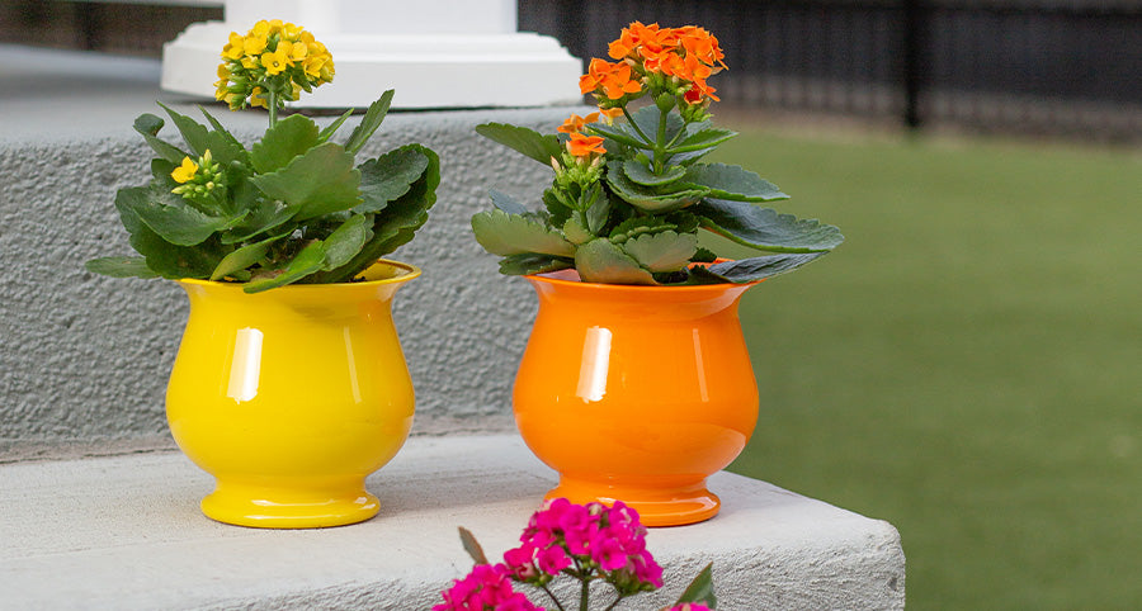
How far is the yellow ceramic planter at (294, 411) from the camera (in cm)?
200.4
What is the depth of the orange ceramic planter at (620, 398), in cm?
201.4
